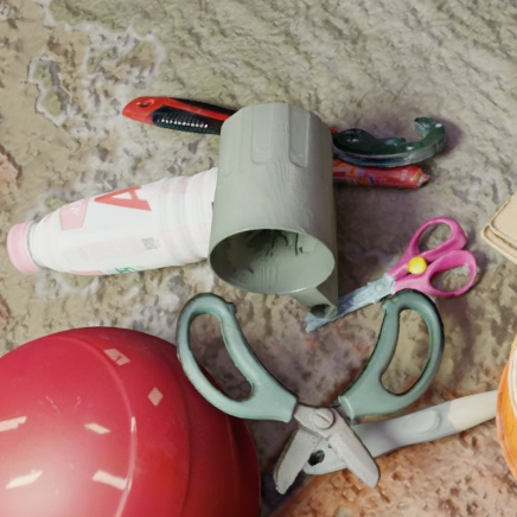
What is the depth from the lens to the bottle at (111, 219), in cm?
82.4
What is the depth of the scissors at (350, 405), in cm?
70.7
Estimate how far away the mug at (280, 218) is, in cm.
74.8
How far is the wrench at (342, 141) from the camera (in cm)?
83.2
